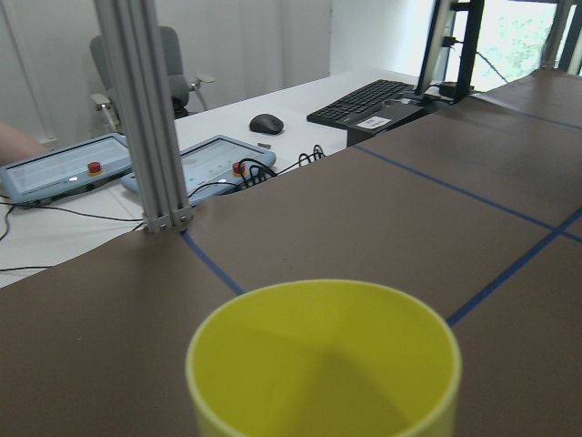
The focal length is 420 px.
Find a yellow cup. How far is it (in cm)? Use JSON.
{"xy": [322, 357], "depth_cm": 13.9}
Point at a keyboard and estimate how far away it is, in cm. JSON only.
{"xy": [356, 105], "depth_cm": 128.9}
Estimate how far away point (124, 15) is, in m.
0.47
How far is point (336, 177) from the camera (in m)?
0.74
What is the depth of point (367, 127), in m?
1.01
